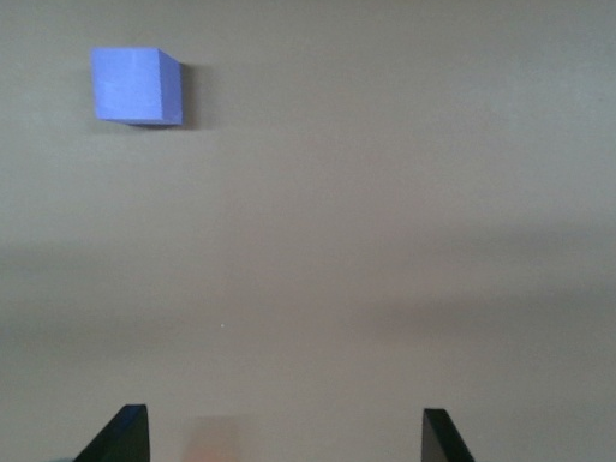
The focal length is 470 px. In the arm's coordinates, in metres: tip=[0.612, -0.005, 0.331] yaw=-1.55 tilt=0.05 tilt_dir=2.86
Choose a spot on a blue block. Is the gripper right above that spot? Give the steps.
Blue block: pixel (137, 81)
Where the gripper would land: (311, 253)
Offset right in the image ≈ -0.148 m
Offset up in the image ≈ 0.166 m
Image right, in the arm's axes = (cos(yaw), sin(yaw)) = (cos(-1.55), sin(-1.55)) = (0.021, -1.000)
Image up, in the arm's axes = (-sin(yaw), cos(yaw)) = (1.000, 0.021)
Move = offset right · image right + offset up · image up = -0.148 · (0.021, -1.000) + 0.166 · (1.000, 0.021) = (0.163, 0.151) m
New position = tip + move = (0.612, -0.005) + (0.163, 0.151) = (0.775, 0.146) m
Distance to move = √(0.163² + 0.151²) = 0.222 m
Lined up (within 0.02 m)? 0.222 ≥ 0.02, so no
